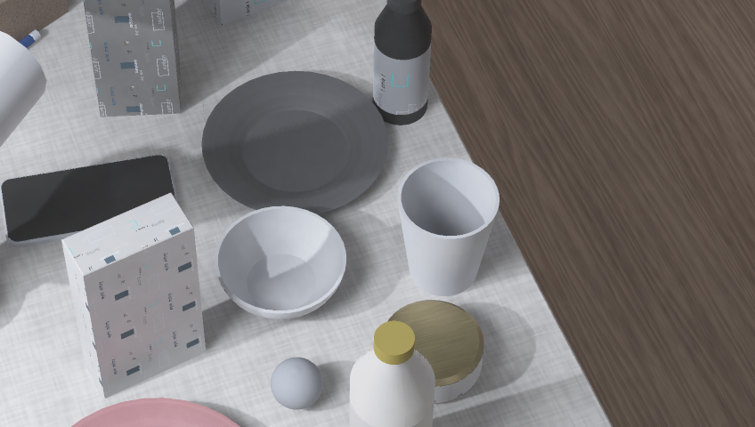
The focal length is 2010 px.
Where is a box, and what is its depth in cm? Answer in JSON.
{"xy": [136, 294], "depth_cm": 156.7}
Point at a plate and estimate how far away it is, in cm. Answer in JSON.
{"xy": [295, 142], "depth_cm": 181.4}
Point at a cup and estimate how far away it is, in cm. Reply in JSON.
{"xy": [446, 212], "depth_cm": 172.6}
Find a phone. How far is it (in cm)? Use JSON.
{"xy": [79, 197], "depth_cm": 176.8}
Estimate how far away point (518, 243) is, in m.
2.840
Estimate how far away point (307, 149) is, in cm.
181.0
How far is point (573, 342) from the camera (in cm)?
274.1
